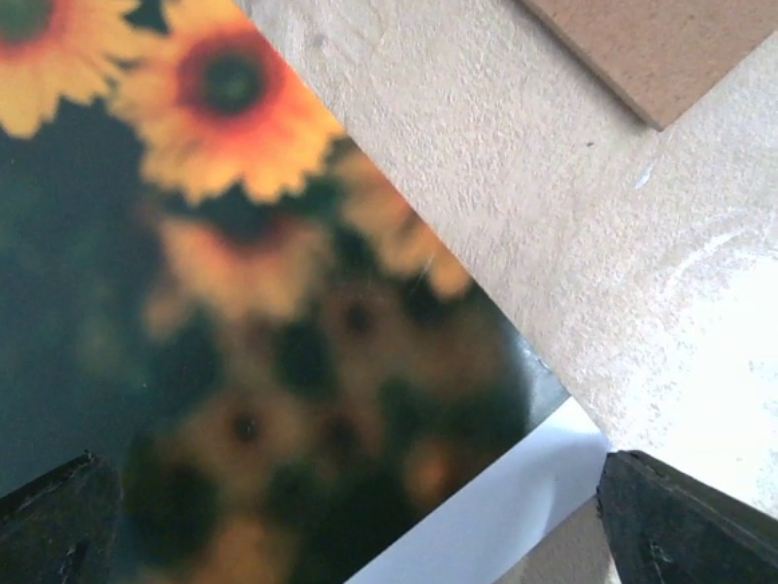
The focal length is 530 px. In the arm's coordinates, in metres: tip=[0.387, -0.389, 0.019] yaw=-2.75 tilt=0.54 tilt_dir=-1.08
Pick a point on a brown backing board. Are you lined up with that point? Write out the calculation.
Brown backing board: at (660, 38)
Where the gripper would land: (359, 483)
Offset right in the picture ~ 0.058 m
Offset up in the picture ~ 0.082 m
Picture right, in the arm's axes = (cos(yaw), sin(yaw)) = (cos(-2.75), sin(-2.75)) = (-0.924, -0.382)
Picture up, in the arm's axes = (-sin(yaw), cos(yaw)) = (0.382, -0.924)
Move = offset right * picture right + offset up * picture up = 0.058 * (-0.924, -0.382) + 0.082 * (0.382, -0.924) = (-0.022, -0.098) m
New position = tip + move = (0.387, -0.389) + (-0.022, -0.098) = (0.365, -0.487) m
Length of the move = sqrt((-0.022)**2 + (-0.098)**2) = 0.100 m
Lined up (within 0.02 m)? 0.100 >= 0.02, so no
